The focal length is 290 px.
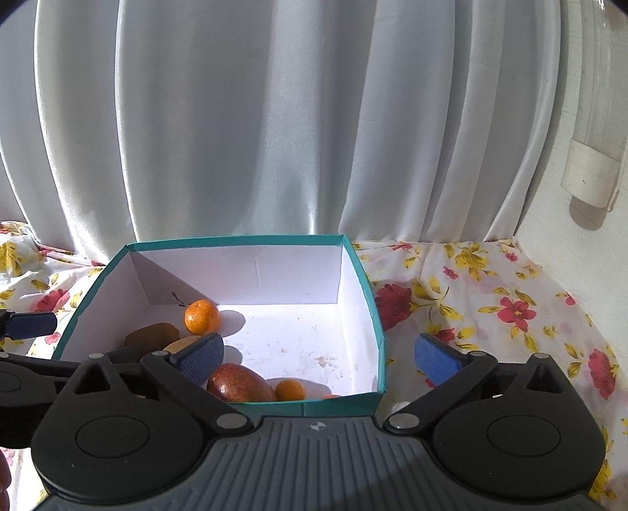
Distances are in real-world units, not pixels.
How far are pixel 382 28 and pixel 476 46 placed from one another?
0.141m

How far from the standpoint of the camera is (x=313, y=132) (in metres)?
0.373

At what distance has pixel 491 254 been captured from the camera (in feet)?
1.645

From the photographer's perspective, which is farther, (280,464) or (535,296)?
(535,296)

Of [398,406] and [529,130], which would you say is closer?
[398,406]

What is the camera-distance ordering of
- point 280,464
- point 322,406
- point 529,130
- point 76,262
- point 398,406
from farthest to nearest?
point 76,262, point 529,130, point 398,406, point 322,406, point 280,464

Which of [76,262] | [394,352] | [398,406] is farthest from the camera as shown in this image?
[76,262]

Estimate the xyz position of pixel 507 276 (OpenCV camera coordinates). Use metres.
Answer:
(0.340, 0.021, 0.446)

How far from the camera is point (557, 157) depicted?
0.377 m

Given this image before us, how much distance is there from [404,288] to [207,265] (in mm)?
277

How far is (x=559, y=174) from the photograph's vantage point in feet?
1.247

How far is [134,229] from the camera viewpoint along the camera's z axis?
16.20 inches

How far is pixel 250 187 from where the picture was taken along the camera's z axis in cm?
42.8

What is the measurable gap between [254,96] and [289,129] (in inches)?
2.70

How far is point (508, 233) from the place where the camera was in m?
0.532

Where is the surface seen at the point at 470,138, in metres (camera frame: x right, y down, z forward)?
(0.243, -0.200, 0.388)

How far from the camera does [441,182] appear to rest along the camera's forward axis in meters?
0.439

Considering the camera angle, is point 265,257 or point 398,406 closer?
point 398,406

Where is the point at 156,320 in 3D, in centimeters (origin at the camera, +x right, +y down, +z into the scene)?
(-22.4, 7.8, 36.0)

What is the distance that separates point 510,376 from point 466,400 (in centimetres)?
2.2

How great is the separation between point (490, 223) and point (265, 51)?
508 mm

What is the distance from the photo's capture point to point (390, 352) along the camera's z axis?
0.328 meters

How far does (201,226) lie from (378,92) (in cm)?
33.8
